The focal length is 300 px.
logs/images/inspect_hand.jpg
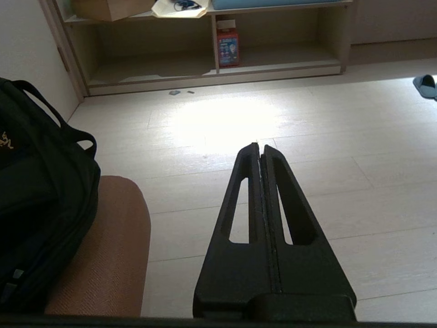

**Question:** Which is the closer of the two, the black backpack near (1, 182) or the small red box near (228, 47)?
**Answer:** black backpack

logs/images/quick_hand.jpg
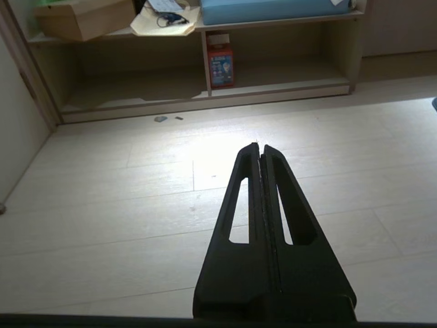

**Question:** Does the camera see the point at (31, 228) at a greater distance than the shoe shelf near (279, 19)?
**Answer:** No

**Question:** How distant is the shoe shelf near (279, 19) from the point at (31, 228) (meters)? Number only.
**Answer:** 1.33

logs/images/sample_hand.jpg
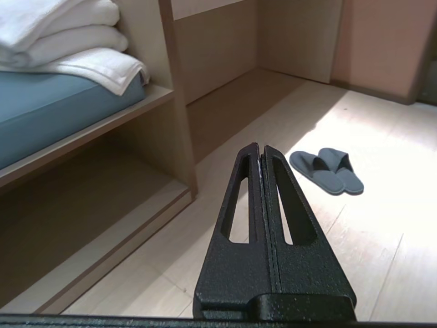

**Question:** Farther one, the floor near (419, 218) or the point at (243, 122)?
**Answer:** point at (243, 122)

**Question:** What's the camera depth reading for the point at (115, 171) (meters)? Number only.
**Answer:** 1.11

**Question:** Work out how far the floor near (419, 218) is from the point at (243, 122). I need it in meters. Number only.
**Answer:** 0.86

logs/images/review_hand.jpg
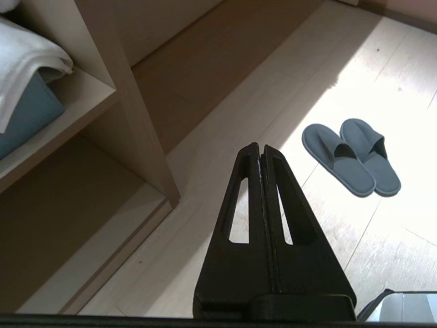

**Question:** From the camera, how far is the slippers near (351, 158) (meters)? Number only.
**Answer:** 0.84

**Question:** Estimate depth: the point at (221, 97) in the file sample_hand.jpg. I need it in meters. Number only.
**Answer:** 1.70

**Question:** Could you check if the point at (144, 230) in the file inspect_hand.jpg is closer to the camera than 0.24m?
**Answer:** No

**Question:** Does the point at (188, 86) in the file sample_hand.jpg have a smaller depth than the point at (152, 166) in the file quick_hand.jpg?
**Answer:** No

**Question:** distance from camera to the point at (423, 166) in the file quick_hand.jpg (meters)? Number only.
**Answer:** 1.12

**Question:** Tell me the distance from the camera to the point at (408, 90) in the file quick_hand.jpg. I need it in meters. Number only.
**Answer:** 1.63

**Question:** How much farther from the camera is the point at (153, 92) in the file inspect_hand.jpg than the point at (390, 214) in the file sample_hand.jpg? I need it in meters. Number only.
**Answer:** 0.84

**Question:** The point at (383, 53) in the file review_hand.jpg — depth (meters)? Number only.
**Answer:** 1.11

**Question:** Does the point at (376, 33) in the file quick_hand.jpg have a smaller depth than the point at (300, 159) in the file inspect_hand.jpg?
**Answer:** No

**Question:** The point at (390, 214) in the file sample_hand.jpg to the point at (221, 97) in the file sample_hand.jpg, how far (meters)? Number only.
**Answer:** 1.07

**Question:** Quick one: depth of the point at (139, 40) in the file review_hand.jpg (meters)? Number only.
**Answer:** 1.10

